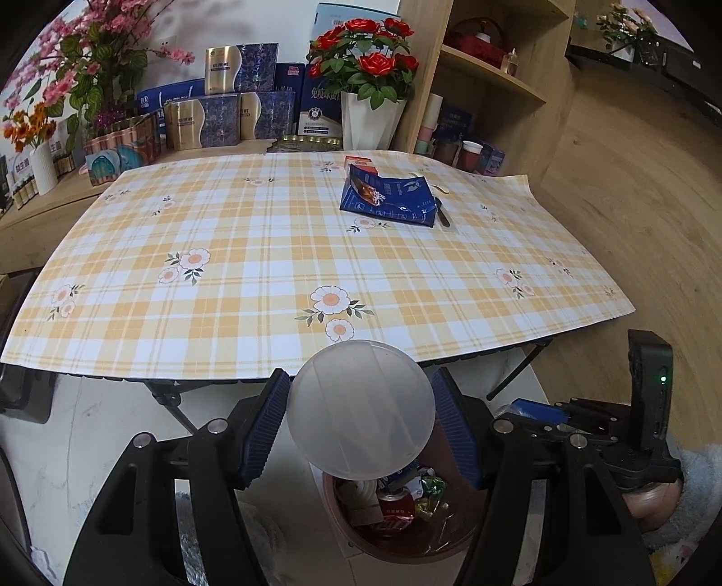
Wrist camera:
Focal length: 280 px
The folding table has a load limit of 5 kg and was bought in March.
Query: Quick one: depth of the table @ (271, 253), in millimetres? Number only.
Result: 315
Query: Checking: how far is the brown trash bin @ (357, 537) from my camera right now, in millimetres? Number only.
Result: 235
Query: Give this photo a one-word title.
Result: Gripping
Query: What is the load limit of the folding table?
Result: 5 kg
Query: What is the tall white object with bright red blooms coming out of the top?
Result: It is a white vase or planter holding red flowers.
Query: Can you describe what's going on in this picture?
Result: A gripper holds a translucent round lid in front of a table with a checked floral cloth, with boxes and flowers behind it and a bin of rubbish below.
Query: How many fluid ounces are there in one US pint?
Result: There are 16 US fluid ounces in one US pint.
